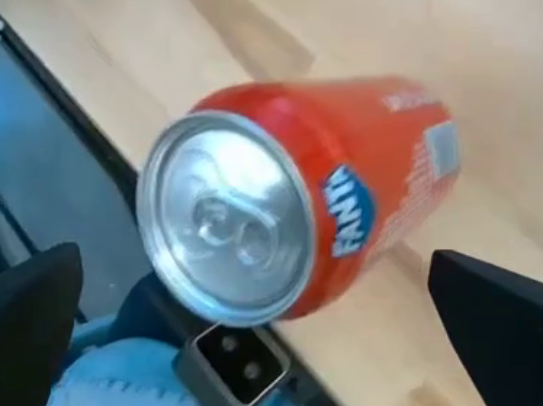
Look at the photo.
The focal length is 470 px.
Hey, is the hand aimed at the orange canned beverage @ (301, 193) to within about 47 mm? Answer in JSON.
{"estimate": true}
